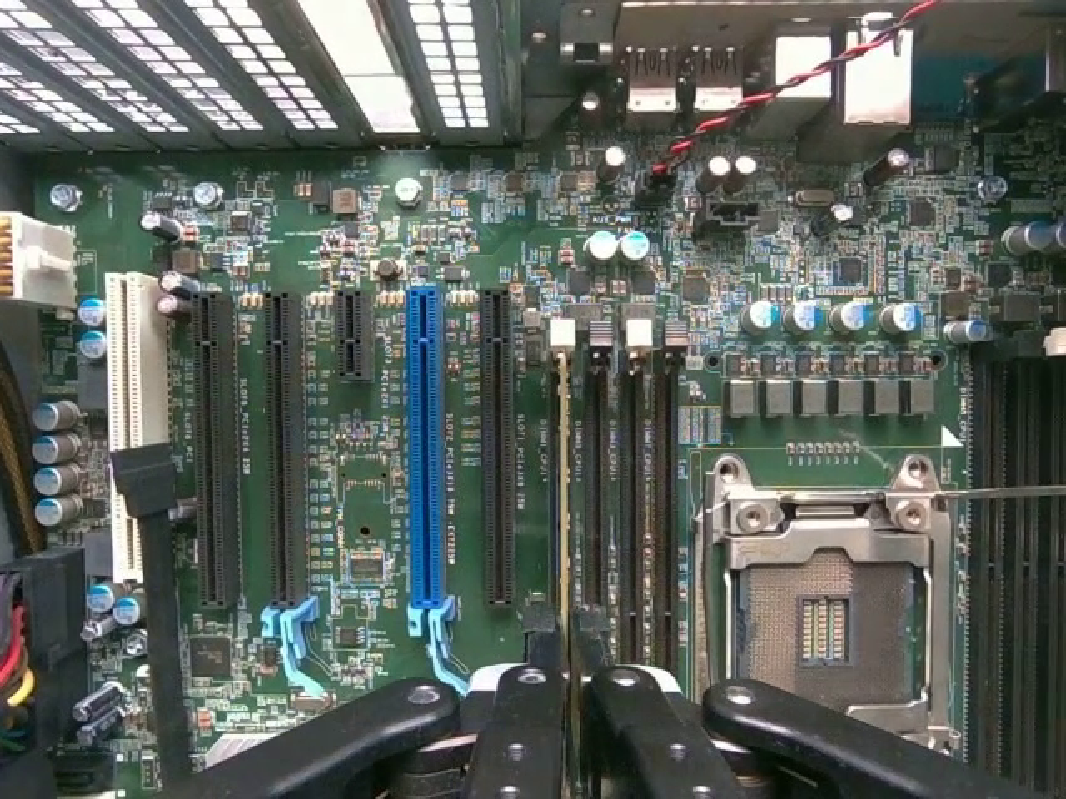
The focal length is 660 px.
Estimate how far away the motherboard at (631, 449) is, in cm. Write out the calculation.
True size ≈ 27.0 cm
Edges: (41, 477), (970, 433)
Apparent size = sqrt((970 - 41)^2 + (477 - 433)^2) = 930 px
Distance = focal length * true size / apparent size = 660 * 27.0 / 930 = 19.2 cm
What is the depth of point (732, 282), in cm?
19.2
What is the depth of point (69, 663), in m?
0.186
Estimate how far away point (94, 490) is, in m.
0.193
